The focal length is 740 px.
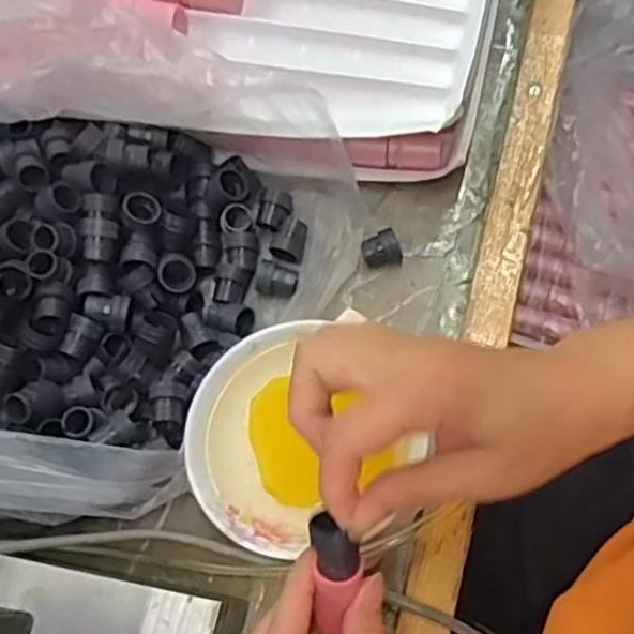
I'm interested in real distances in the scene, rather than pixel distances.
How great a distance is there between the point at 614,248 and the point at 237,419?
393mm

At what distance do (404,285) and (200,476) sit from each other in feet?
0.564

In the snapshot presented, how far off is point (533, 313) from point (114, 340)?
412mm

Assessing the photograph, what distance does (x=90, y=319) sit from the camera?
0.455 m

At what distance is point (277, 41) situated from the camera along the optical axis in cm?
48.9

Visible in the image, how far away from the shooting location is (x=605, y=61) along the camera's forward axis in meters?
0.712

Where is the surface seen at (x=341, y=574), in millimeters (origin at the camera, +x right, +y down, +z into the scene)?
(11, 105, 292)

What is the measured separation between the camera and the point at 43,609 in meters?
0.381

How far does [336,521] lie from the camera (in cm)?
28.3

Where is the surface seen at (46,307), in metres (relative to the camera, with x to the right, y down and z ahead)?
(-0.147, -0.002, 0.445)

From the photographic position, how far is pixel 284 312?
47.3 cm

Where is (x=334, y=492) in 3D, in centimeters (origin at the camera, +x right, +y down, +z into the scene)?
(0.8, 6.8, 28.1)

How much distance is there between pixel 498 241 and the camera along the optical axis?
17.79 inches

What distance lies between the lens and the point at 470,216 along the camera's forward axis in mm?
489

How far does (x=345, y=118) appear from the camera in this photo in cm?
45.5

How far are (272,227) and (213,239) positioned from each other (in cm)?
3.8
